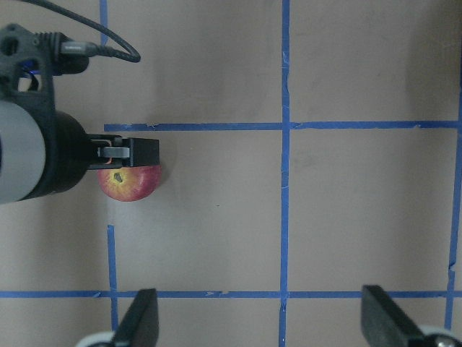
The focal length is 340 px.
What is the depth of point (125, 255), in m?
0.484
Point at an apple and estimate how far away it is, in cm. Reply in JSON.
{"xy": [124, 183], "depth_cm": 40.6}
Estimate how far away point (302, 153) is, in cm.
46.2
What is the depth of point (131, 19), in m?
0.448
